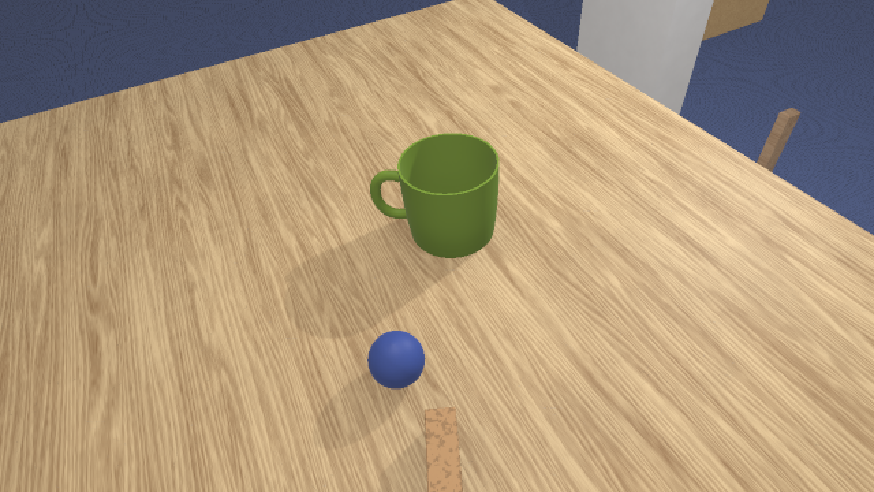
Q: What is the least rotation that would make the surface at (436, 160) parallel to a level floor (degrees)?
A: 89 degrees
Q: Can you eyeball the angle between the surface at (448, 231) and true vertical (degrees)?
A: 3 degrees
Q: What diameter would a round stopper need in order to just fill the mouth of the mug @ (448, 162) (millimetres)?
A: 85 mm
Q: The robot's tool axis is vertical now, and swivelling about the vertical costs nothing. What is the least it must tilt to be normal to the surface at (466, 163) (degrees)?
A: 88 degrees
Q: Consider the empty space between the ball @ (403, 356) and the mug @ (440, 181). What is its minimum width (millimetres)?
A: 102 mm
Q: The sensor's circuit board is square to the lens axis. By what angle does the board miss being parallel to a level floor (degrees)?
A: 44 degrees
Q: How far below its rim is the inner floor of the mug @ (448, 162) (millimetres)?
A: 75 mm
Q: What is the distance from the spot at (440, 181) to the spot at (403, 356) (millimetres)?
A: 211 mm
